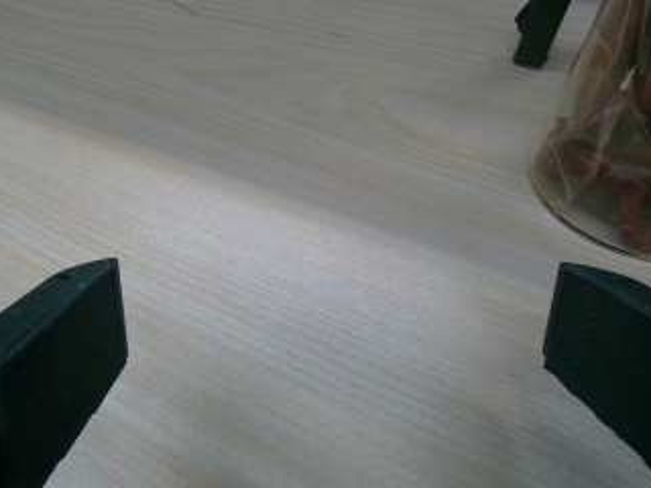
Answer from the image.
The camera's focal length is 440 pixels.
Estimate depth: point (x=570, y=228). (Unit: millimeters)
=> 146 mm.
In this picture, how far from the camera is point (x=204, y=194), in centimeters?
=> 15.5 cm.
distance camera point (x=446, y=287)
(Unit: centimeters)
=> About 13.3 cm from the camera.
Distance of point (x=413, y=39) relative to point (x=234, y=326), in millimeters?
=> Looks like 167 mm.
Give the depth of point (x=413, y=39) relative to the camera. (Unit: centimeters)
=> It's 21.6 cm away.
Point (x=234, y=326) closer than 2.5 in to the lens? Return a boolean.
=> false
